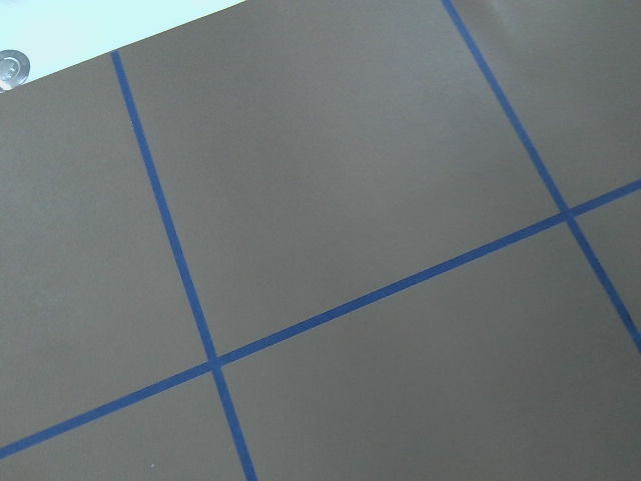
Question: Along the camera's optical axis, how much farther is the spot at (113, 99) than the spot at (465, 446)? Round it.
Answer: 10 cm.

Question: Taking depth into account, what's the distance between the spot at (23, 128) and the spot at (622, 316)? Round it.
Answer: 69 cm.

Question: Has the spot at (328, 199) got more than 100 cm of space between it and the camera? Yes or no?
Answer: No.

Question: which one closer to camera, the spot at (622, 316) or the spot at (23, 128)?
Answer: The spot at (622, 316).

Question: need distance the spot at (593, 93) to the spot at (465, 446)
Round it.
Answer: 41 cm.

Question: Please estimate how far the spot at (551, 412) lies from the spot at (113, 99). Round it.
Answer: 58 cm.

